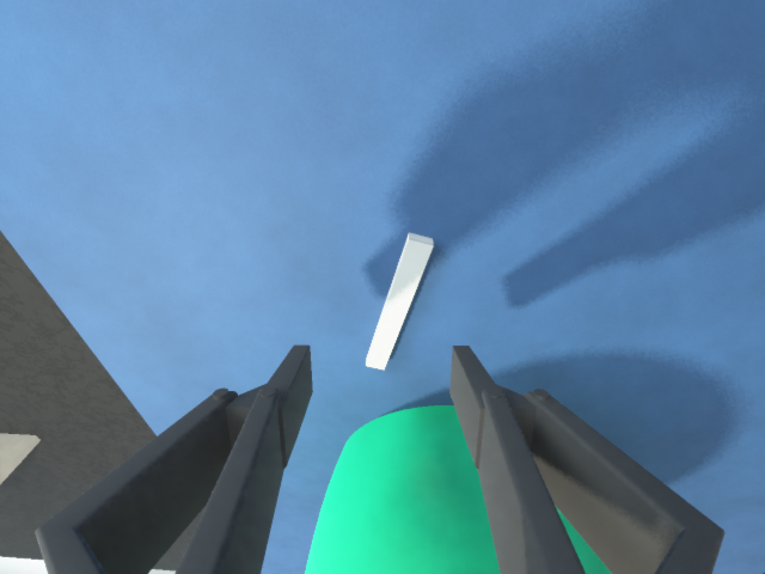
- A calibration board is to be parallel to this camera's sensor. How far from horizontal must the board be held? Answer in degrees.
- around 37°
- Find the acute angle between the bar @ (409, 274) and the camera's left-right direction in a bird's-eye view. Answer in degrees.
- around 76°
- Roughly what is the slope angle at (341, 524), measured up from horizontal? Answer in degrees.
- around 87°
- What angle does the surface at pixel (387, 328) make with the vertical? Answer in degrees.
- around 90°
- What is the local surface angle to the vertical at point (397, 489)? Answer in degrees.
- around 5°
